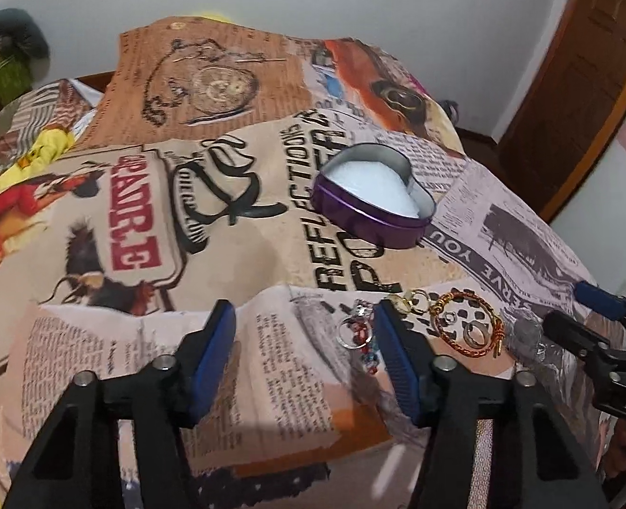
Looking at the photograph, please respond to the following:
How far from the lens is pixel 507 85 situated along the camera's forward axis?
4.814 feet

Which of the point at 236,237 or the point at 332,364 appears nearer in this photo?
the point at 332,364

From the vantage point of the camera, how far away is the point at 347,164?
242 mm

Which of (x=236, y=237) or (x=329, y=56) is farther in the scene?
(x=329, y=56)

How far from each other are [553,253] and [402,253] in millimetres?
220

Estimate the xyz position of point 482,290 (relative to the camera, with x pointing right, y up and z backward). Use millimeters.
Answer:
(141, -32, -213)

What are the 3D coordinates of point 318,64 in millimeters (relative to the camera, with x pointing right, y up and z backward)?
(16, 476, -620)

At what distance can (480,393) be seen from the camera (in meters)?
0.065

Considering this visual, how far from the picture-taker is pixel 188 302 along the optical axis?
17.3 centimetres

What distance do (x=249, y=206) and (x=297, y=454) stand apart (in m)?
0.173

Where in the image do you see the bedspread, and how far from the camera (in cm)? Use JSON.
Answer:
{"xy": [191, 231], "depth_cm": 21.9}

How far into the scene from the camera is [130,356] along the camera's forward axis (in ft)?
0.434

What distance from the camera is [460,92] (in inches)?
59.52

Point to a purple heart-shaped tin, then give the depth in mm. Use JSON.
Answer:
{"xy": [373, 207], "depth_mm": 208}

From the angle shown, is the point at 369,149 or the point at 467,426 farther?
the point at 369,149

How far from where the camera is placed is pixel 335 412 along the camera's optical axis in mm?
128

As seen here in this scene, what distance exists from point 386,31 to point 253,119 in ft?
4.137

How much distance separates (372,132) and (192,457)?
35.1cm

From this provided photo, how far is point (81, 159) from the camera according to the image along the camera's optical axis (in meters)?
0.290
